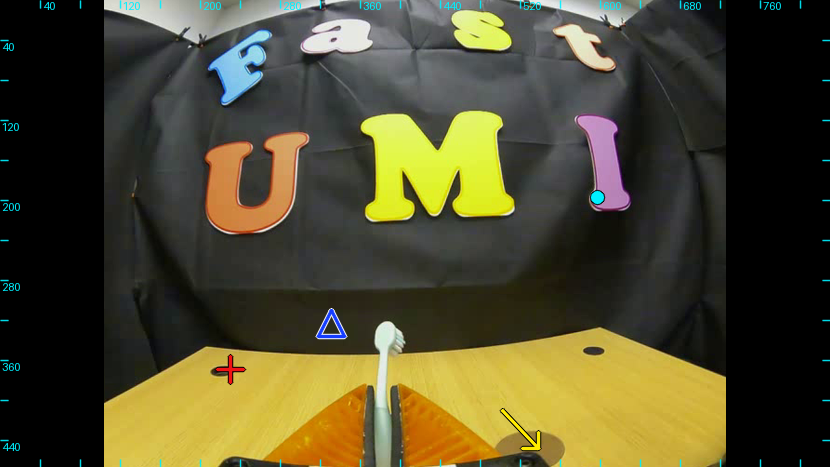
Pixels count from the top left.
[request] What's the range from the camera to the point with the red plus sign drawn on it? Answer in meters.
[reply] 0.46
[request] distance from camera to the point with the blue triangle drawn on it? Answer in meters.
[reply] 0.60
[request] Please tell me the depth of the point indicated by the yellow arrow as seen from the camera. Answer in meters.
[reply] 0.25
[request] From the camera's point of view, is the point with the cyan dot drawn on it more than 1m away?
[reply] no
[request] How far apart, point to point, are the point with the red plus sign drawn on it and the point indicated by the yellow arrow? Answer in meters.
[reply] 0.58
